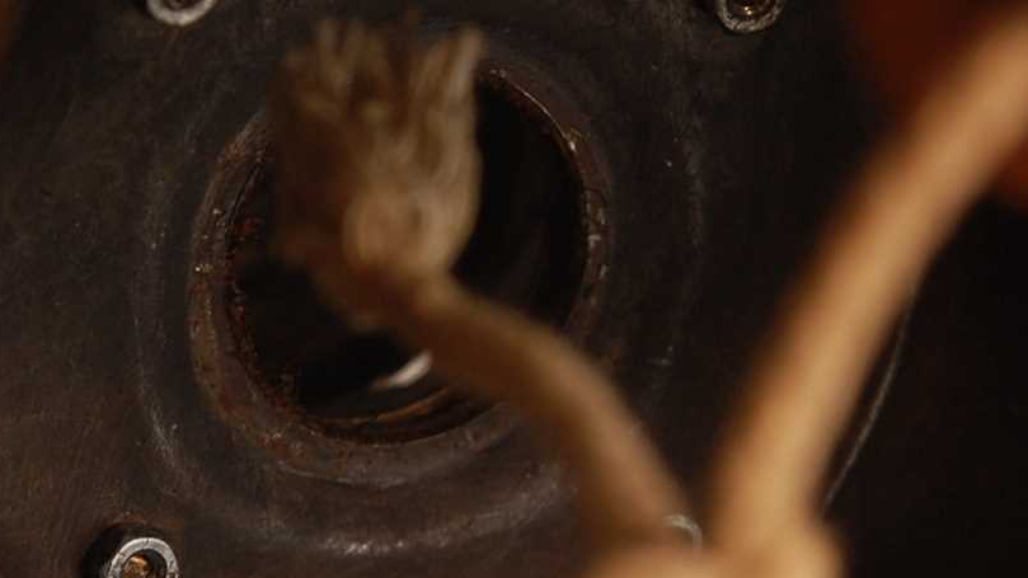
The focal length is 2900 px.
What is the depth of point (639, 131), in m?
0.20
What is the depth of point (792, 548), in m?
0.13
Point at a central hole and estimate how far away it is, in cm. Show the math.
Position in the image: (491, 266)
Edge pixels: (262, 384), (578, 178)
Span in the image = √((578 - 262)² + (384 - 178)²) = 377 px
Actual span ≈ 2.7 cm
Depth = focal length × actual span / span in the image = 2900 × 2.7 / 377 = 20.8 cm
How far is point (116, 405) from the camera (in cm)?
19.2
